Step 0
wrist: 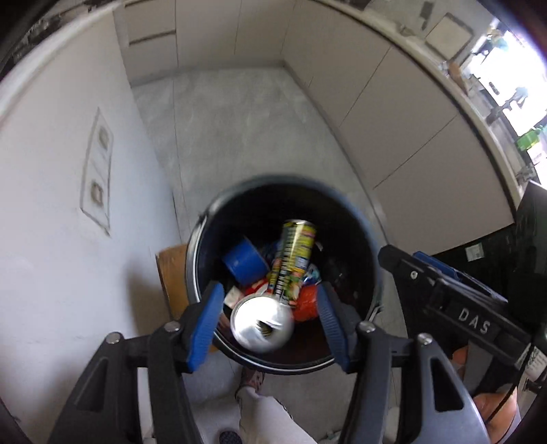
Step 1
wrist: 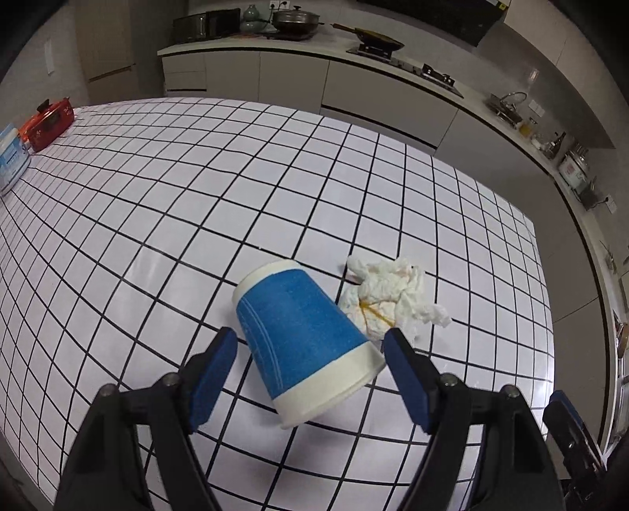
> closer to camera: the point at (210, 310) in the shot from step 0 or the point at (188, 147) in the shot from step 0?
the point at (210, 310) in the shot from step 0
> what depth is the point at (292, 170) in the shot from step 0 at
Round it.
111 cm
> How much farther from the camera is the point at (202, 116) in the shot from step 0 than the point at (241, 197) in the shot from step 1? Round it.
90 cm
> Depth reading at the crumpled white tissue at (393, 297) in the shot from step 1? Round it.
17 cm
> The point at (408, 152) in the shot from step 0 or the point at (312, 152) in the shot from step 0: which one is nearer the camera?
the point at (408, 152) in the shot from step 0
